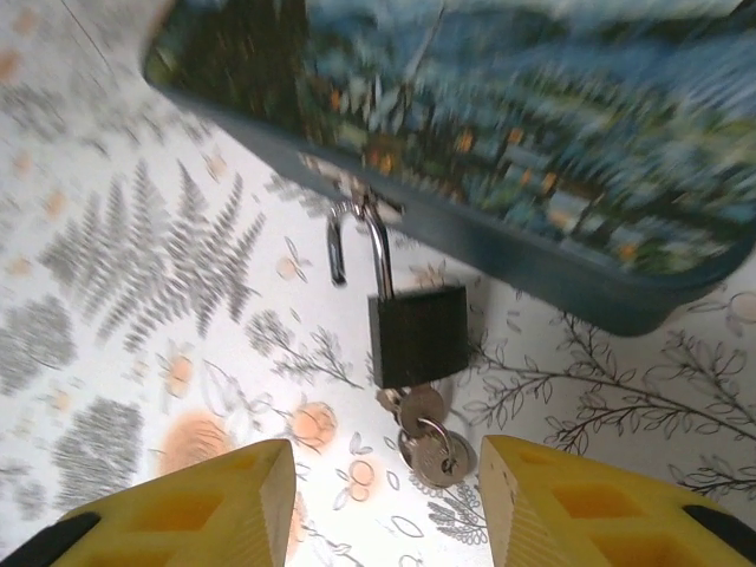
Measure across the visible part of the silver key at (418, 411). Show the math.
Physical size: about 1.6 cm
Edges: (402, 427), (438, 393)
Apparent size = sqrt((438 - 402)^2 + (427 - 393)^2) = 50 px
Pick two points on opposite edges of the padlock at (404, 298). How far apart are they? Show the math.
Physical size: about 5.9 cm
Edges: (364, 203), (438, 378)
Apparent size = sqrt((438 - 364)^2 + (378 - 203)^2) = 190 px
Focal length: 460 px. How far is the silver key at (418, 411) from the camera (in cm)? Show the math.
Depth = focal length * physical size / apparent size = 460 * 1.6 / 50 = 14.7 cm
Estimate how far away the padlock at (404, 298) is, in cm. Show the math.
Depth = focal length * physical size / apparent size = 460 * 5.9 / 190 = 14.3 cm
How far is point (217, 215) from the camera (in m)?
0.220
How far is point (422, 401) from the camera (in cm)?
15.3
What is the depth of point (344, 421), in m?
0.169
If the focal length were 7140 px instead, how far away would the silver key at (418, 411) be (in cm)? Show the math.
Depth = focal length * physical size / apparent size = 7140 * 1.6 / 50 = 228.5 cm
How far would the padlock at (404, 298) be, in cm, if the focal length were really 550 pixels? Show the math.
Depth = focal length * physical size / apparent size = 550 * 5.9 / 190 = 17.1 cm
